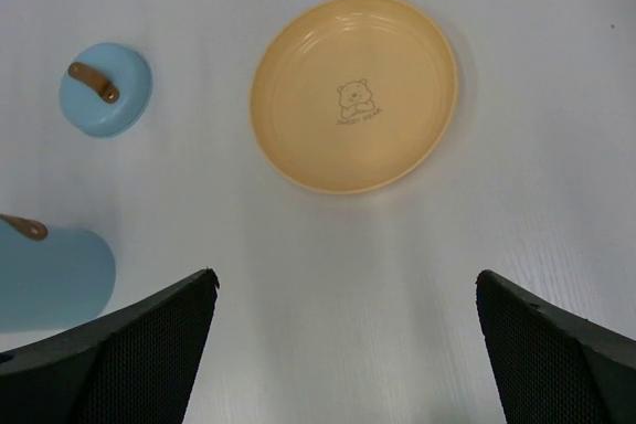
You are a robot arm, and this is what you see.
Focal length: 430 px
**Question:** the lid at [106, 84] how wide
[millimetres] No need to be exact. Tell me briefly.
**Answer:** The estimated width of the lid at [106, 84] is 97 millimetres.

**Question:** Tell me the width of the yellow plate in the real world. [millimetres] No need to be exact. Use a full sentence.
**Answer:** The width across the yellow plate works out to 197 millimetres.

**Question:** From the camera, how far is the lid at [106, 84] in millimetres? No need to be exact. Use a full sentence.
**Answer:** The photo places the lid at [106, 84] at a depth of 461 millimetres.

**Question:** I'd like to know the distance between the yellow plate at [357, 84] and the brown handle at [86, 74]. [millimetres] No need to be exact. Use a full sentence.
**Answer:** The estimated distance from the brown handle at [86, 74] to the yellow plate at [357, 84] is 298 millimetres.

